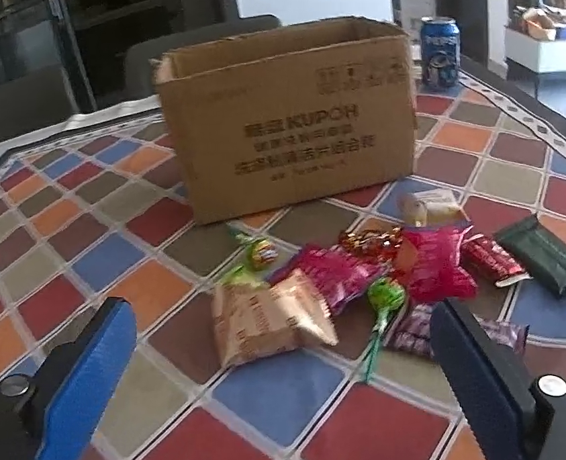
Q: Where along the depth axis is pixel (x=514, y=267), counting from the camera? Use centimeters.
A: 27.8 centimeters
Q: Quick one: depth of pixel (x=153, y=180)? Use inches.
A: 20.1 inches
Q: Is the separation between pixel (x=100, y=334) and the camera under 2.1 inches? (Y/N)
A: N
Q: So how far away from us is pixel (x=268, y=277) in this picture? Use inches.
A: 13.4 inches
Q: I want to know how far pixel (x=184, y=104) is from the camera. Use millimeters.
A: 332 millimeters
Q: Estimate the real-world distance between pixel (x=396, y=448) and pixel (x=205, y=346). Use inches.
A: 6.1 inches
